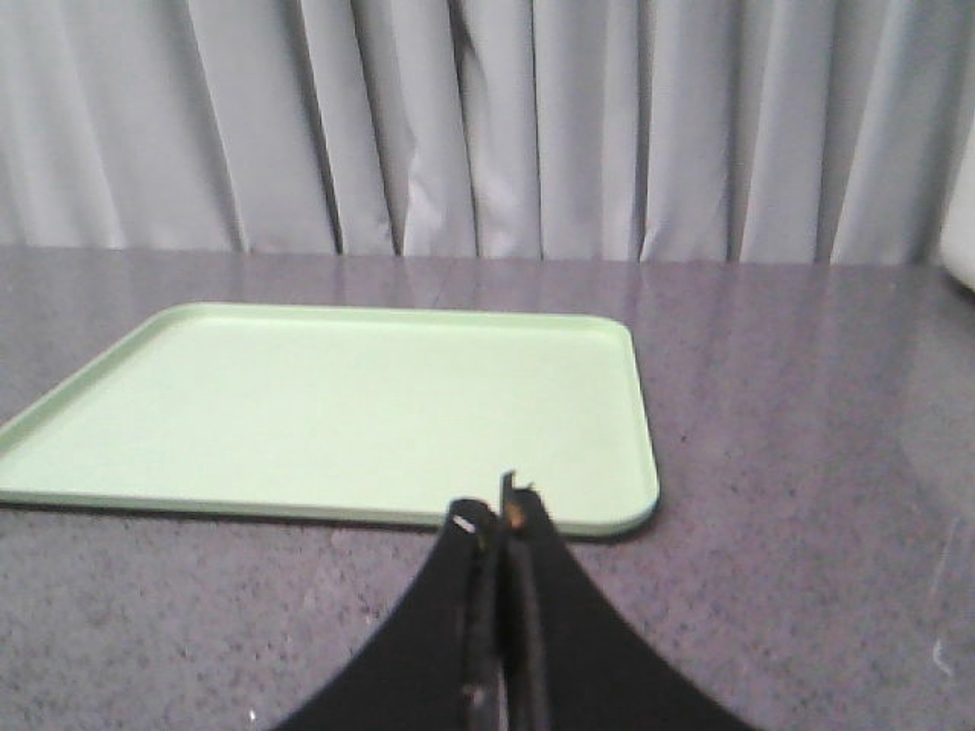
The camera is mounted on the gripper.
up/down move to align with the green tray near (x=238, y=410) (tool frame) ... Down by 13.5 centimetres
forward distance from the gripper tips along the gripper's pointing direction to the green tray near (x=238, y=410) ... 33.8 centimetres
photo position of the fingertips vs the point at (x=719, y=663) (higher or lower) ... Higher
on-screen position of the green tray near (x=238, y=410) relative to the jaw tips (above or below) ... Above
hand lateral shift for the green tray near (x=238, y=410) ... Left by 16.2 centimetres
